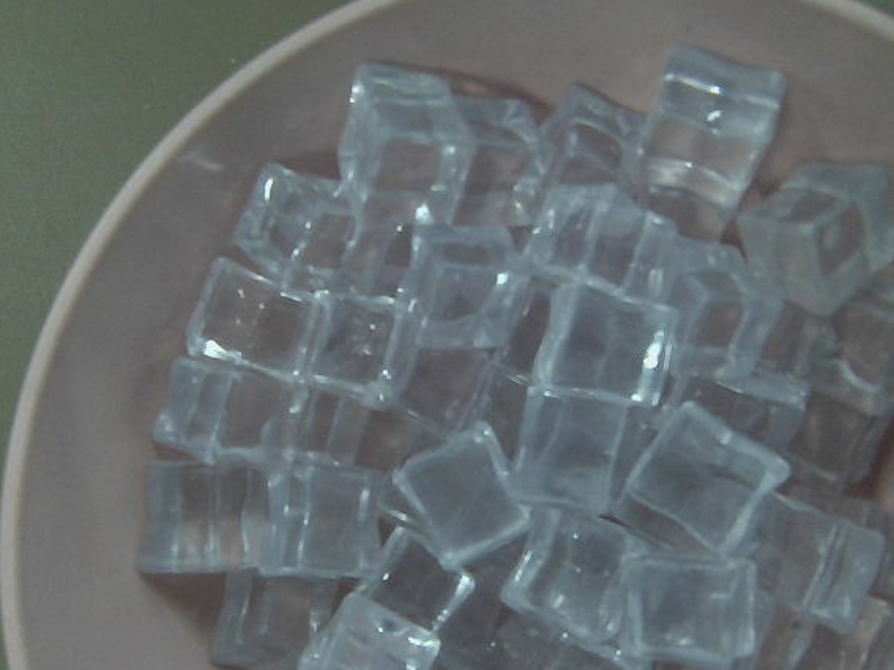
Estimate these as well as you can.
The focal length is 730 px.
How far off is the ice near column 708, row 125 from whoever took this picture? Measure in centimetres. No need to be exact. 15
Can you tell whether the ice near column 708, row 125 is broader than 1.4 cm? yep
